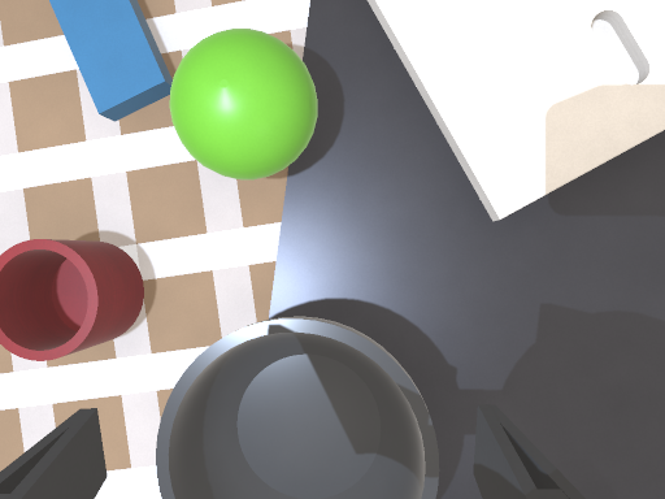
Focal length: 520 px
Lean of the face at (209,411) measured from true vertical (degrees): 31
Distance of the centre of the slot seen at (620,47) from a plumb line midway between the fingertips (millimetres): 165
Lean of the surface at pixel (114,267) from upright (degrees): 0
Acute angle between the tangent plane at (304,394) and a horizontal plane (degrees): 0
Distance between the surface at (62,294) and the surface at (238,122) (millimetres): 127
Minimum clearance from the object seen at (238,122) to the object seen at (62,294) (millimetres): 57
